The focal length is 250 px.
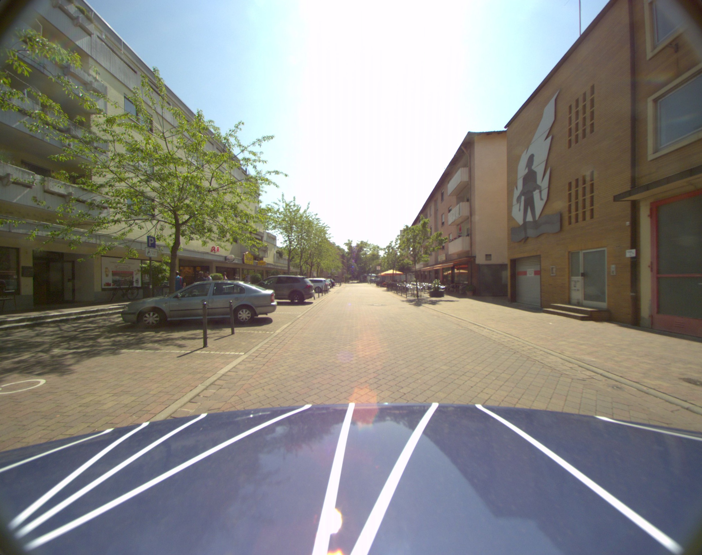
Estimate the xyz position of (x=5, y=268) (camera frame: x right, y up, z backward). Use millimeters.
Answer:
(-13311, 462, -9467)

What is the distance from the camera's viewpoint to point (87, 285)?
12195 millimetres

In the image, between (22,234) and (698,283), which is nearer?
(698,283)

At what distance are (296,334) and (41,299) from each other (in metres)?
13.6

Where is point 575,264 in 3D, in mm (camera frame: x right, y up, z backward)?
(8534, 589, -9424)

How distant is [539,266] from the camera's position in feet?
38.9

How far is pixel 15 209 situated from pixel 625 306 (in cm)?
2126

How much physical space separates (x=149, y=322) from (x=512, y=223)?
54.6 feet

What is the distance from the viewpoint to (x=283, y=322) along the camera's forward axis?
30.6 feet

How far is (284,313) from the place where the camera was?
446 inches

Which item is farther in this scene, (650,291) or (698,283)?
(650,291)

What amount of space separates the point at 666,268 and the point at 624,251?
1178 mm

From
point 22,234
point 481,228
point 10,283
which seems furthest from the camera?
point 481,228

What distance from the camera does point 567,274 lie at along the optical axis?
966 centimetres

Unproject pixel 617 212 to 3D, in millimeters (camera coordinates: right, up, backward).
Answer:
(8172, 2098, -7611)

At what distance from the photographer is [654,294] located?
6.60 m

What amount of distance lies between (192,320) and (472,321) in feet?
30.7

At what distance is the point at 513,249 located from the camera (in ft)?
44.6

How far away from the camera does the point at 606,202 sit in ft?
26.2

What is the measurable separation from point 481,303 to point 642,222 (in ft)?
27.8

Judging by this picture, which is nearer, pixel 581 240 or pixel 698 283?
pixel 698 283

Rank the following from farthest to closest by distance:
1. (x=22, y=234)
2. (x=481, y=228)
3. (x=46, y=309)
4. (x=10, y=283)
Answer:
1. (x=481, y=228)
2. (x=46, y=309)
3. (x=10, y=283)
4. (x=22, y=234)

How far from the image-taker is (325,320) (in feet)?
32.0
